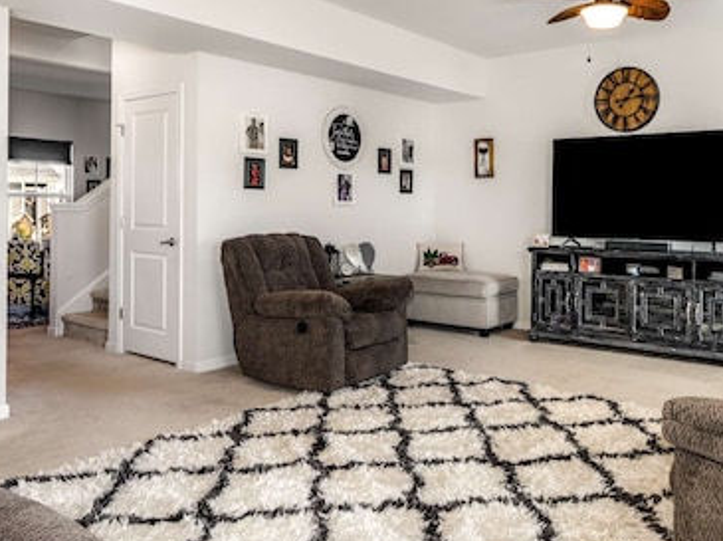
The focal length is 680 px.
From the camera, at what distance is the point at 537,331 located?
18.7 ft

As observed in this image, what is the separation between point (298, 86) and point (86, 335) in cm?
278

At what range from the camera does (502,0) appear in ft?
14.9

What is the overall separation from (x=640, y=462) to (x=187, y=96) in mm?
3726

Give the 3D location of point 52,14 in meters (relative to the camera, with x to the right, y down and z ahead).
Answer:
(-1.70, -1.43, 3.85)

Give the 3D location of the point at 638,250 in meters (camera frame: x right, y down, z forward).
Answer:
(2.24, -0.16, 5.32)

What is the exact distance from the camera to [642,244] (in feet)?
17.5

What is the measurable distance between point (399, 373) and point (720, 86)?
11.0 feet

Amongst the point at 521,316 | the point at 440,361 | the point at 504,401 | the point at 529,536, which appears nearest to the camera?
the point at 529,536

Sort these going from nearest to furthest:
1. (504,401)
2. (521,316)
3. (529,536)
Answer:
1. (529,536)
2. (504,401)
3. (521,316)

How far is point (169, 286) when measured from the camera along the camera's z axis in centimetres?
509

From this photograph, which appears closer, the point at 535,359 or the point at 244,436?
the point at 244,436

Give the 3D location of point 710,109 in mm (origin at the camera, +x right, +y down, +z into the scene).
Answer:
(2778, -1276, 5127)

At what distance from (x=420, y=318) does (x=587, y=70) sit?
2690 millimetres

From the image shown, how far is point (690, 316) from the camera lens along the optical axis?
4.90m

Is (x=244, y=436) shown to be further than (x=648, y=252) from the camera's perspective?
No

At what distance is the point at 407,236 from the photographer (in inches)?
263

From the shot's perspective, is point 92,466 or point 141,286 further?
point 141,286

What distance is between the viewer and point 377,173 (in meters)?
6.28

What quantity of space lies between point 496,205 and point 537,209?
454 millimetres

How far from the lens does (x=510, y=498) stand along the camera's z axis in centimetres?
271

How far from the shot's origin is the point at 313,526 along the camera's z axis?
8.38 feet

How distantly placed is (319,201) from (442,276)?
1.32 m
